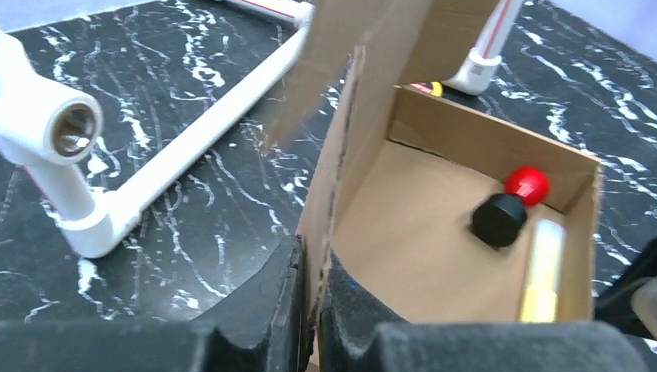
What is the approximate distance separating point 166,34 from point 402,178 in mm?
339

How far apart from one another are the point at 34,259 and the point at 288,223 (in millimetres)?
196

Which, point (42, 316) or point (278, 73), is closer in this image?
point (42, 316)

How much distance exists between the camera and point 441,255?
1.155ft

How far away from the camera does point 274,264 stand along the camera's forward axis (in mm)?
116

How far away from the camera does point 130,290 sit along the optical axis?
30.9 cm

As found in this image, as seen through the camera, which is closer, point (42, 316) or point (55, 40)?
point (42, 316)

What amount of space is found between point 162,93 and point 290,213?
20.3 centimetres

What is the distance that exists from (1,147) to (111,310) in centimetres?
13.6

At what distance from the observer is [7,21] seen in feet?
1.595

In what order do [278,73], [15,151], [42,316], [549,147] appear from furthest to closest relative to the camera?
[278,73] → [549,147] → [42,316] → [15,151]

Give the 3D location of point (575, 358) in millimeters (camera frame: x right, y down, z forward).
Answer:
(18, 13, 32)

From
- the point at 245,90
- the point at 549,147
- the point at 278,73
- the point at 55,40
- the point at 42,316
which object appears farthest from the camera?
the point at 55,40

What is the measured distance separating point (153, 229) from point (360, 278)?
17.0cm

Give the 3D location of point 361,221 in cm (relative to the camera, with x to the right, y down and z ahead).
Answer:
(2.8, 3.0, 36.4)

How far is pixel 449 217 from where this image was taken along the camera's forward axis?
37.7 cm

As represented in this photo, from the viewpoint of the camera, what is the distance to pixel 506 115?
1.596ft

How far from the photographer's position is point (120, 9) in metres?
0.544

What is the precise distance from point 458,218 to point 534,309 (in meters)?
0.093

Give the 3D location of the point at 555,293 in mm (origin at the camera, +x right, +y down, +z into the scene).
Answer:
(174, 83, 333)

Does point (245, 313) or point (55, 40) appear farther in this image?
point (55, 40)

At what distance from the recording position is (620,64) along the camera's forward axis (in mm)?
581

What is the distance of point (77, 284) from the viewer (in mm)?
307
